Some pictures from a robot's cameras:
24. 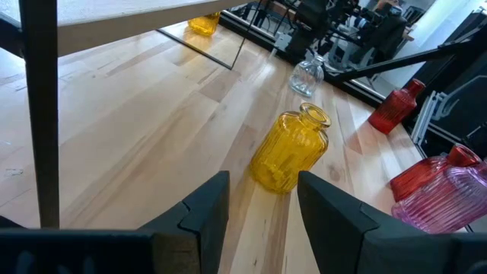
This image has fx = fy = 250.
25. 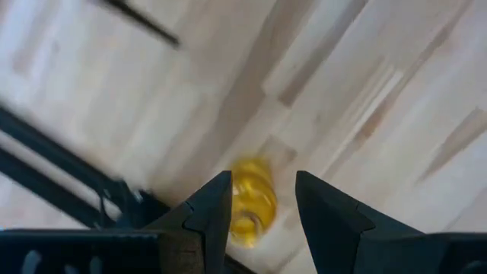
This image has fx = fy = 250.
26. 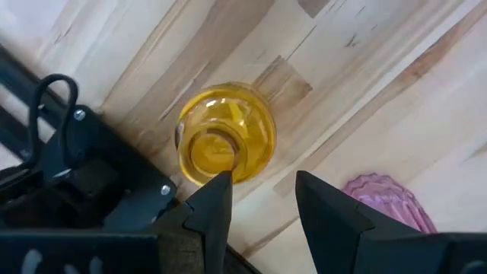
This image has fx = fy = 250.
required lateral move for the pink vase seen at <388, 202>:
Right.
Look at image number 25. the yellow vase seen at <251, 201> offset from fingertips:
Left: 4 mm, down: 98 mm and forward: 130 mm.
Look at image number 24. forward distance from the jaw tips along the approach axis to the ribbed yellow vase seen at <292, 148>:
136 mm.
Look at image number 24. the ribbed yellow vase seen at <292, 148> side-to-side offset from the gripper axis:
Right: 37 mm.
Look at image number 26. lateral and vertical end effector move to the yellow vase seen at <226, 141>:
Left: 22 mm and up: 3 mm.
